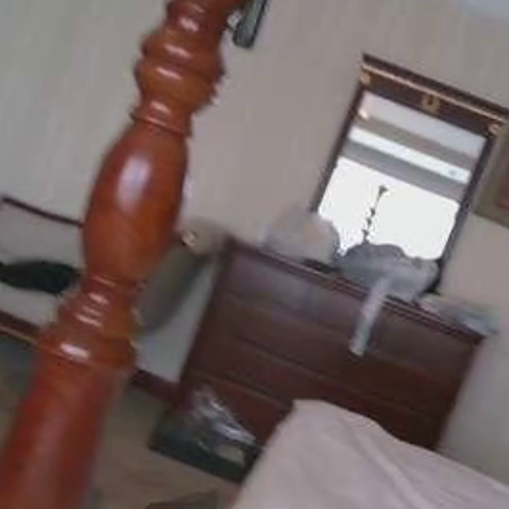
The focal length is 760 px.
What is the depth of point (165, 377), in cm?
373.4
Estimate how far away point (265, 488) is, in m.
1.124
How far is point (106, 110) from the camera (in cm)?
366.8
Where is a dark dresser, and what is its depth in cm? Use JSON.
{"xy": [268, 349], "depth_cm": 323.4}
